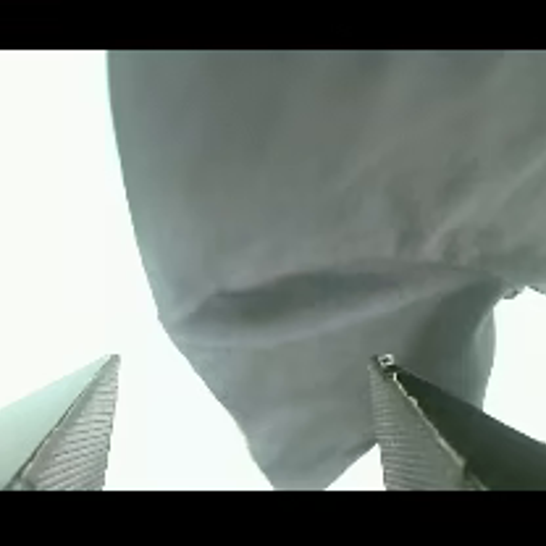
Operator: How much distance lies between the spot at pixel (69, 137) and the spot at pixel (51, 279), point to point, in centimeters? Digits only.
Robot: 5.2
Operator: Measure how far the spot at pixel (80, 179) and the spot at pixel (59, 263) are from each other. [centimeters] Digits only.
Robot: 3.2
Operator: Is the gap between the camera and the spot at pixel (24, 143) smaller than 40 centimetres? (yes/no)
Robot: yes
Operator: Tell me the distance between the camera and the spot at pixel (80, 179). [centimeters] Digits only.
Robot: 19.7
